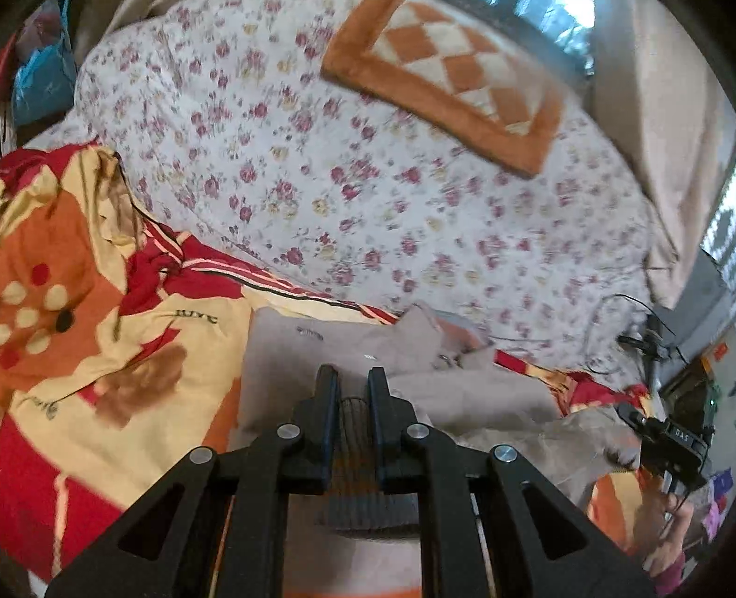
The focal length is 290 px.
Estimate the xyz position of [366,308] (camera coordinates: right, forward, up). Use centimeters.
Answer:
(-0.3, 43.0, -1.4)

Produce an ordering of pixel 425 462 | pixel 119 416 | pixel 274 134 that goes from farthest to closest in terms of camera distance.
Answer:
pixel 274 134 > pixel 119 416 > pixel 425 462

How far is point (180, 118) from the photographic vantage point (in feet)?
1.036

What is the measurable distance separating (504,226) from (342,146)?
0.307 metres

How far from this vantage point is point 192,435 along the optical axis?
0.641 feet

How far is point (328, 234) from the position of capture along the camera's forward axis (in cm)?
39.2

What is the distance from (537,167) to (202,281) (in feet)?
1.835

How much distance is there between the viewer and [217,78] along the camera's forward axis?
0.309 meters

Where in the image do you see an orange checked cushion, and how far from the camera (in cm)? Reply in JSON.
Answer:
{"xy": [450, 76], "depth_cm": 33.1}

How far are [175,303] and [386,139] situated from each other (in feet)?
1.200

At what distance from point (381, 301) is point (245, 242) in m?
0.219

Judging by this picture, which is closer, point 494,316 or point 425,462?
point 425,462

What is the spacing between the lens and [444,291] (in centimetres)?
44.0

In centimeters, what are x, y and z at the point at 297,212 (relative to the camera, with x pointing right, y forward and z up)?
(-9.8, 38.0, 12.1)

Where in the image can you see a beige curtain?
[670, 113]

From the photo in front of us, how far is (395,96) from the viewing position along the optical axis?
344 millimetres

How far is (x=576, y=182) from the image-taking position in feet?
1.371

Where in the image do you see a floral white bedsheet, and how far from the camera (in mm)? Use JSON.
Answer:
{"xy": [367, 183], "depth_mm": 393}

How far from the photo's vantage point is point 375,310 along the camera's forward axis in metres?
0.435

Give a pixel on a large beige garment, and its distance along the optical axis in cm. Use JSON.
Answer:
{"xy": [320, 351], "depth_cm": 30.2}

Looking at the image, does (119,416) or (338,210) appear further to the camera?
(338,210)
